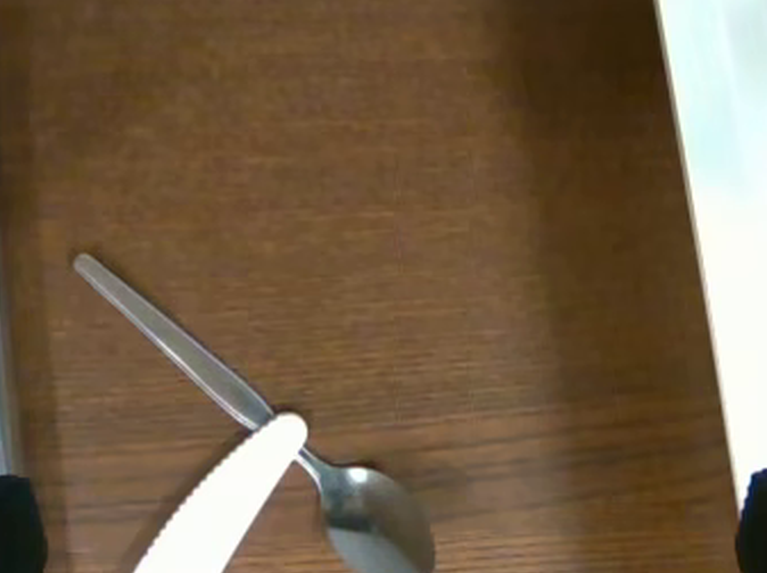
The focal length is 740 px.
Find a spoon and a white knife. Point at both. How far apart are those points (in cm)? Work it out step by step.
Spoon: pixel (381, 535), depth ≈ 21.0 cm
White knife: pixel (178, 569), depth ≈ 21.7 cm
Offset in the image plane ≈ 6.1 cm
Depth offset = 21.7 - 21.0 = 0.7 cm
Straight-line distance = √(offset in the image plane² + depth offset²) = √(6.1² + 0.7²) = 6.1 cm
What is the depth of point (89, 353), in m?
0.224
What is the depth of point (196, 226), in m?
0.229
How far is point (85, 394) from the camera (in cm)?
22.2
